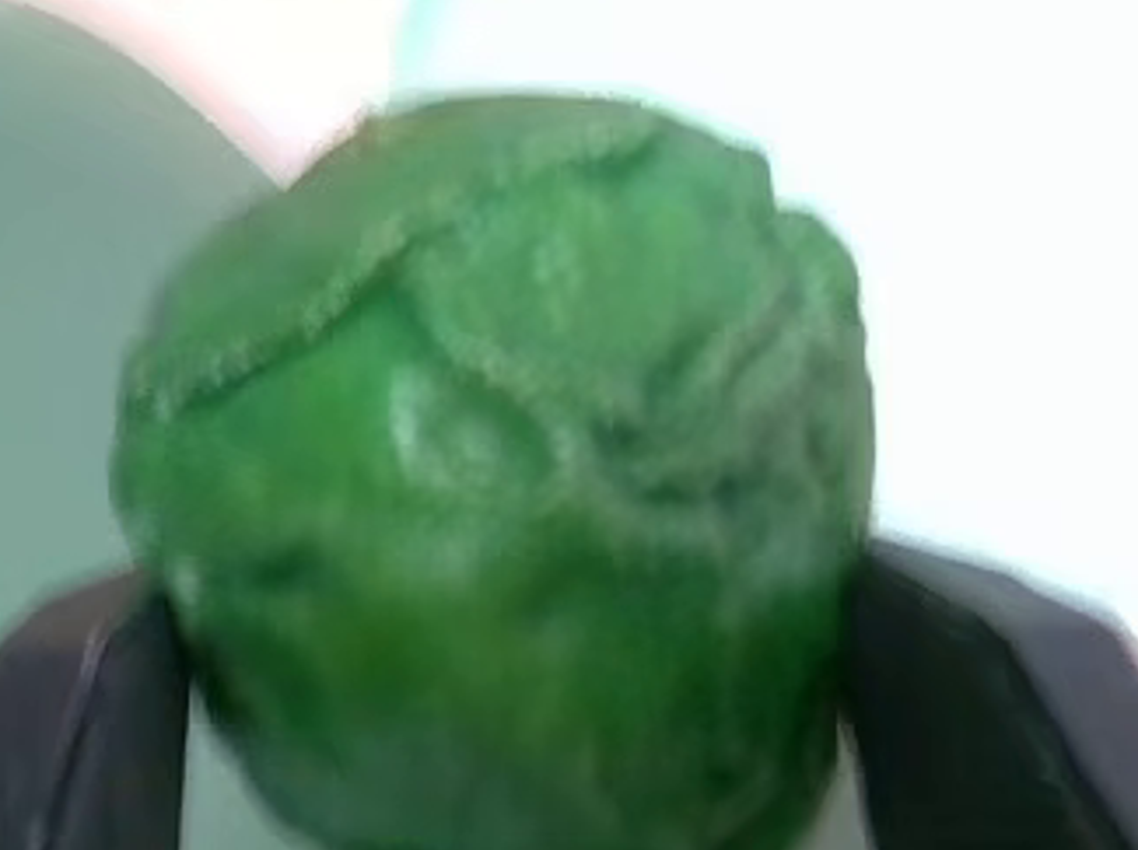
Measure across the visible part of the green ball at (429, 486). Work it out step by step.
Actual size ≈ 4.8 cm
Edge pixels: (118, 448), (861, 541)
Size in pixels = sqrt((861 - 118)^2 + (541 - 448)^2) = 749 px
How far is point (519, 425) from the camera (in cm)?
7.7
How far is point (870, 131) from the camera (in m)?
0.26
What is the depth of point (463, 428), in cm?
7.8
